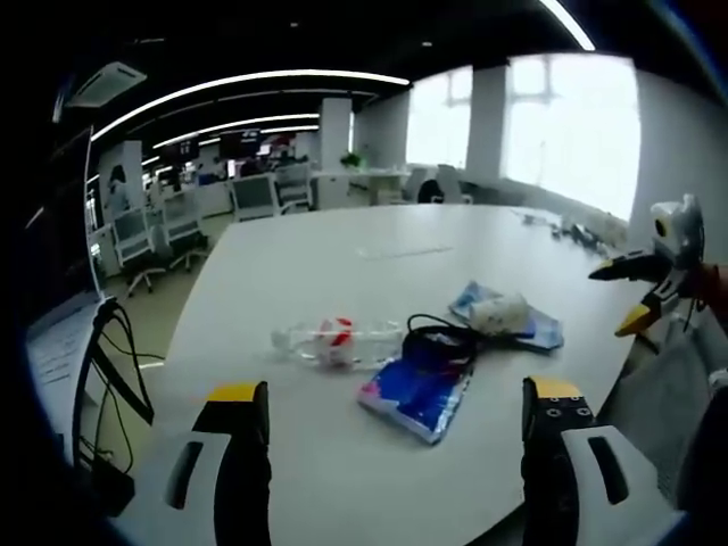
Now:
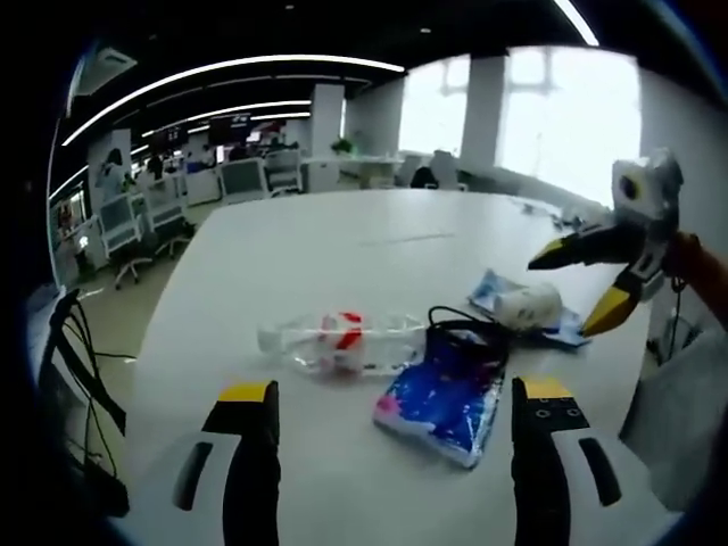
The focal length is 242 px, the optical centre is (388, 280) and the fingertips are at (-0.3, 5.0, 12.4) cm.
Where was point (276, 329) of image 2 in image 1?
[286, 331]
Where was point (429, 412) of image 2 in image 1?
[402, 397]
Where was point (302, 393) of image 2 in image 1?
[303, 382]
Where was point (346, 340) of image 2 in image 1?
[338, 340]
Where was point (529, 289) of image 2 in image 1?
[502, 298]
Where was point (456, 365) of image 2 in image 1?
[428, 362]
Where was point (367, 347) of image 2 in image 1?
[355, 345]
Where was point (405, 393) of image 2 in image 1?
[384, 383]
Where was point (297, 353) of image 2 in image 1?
[302, 350]
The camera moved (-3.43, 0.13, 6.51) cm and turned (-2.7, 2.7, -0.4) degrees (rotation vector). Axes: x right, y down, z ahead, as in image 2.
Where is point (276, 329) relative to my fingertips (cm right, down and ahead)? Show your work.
In image 1: (286, 331)
Lens distortion: too large to triangulate
Depth by eye ≈ 22.7 cm
Right of the camera ≈ -11.6 cm
Down from the camera ≈ 5.1 cm
Offset = (right, down, depth) − fingertips = (-11.6, 5.1, 22.7) − (-0.3, 5.0, 12.4) = (-11.3, 0.1, 10.3) cm
Between the fingers? no
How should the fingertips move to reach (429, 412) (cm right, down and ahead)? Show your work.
In image 1: (402, 397)
Lens distortion: too large to triangulate
Depth by eye ≈ 19.3 cm
Right of the camera ≈ 3.7 cm
Down from the camera ≈ 11.9 cm
Offset = (right, down, depth) − fingertips = (3.7, 11.9, 19.3) − (-0.3, 5.0, 12.4) = (4.0, 6.9, 6.9) cm
Between the fingers? no
